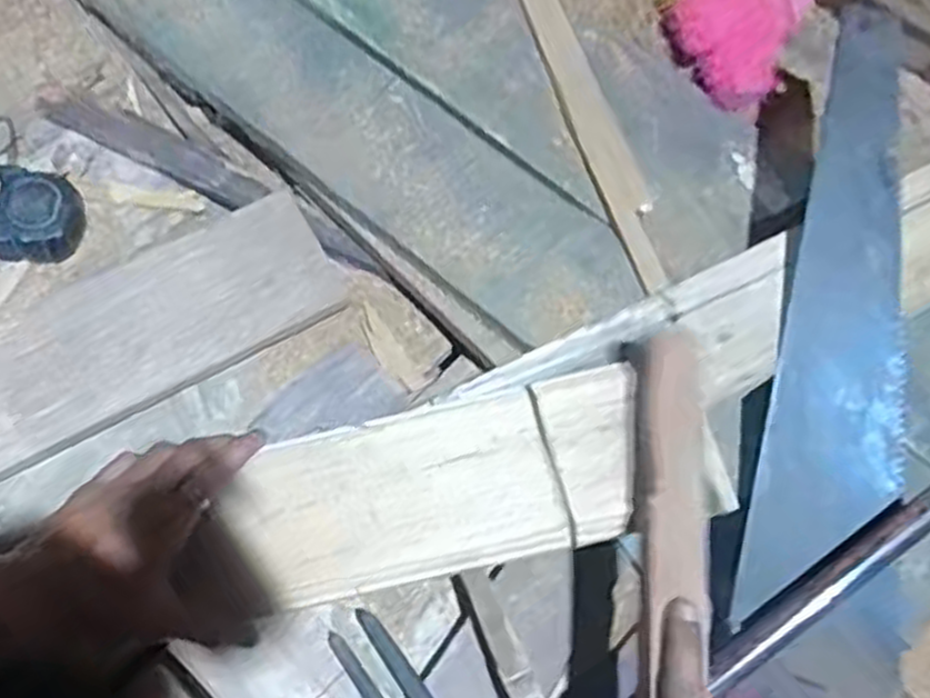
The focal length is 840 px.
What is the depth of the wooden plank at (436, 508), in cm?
52.1
